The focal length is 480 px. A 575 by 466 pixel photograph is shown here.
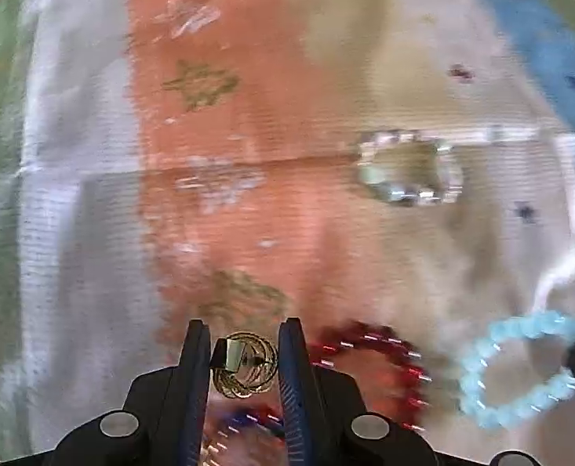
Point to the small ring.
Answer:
(245, 366)

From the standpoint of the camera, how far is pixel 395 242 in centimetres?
26.0

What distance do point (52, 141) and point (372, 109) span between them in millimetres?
191

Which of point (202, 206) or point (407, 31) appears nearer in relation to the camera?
point (202, 206)

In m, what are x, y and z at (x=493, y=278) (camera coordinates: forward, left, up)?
(0.265, -0.121, -0.027)

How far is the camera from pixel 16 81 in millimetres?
243

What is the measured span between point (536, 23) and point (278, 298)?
0.383m

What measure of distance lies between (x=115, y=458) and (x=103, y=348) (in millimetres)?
145

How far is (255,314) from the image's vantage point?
0.225 metres

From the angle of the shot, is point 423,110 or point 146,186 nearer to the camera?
point 146,186

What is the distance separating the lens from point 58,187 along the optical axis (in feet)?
0.736

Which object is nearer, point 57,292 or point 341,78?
point 57,292

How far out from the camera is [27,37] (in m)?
0.258

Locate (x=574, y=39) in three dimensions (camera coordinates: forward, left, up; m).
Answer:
(0.410, -0.305, 0.197)

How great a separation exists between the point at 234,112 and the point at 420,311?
0.151 metres

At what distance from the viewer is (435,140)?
0.292 metres

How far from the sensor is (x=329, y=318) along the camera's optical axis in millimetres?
233

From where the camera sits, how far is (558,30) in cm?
40.5
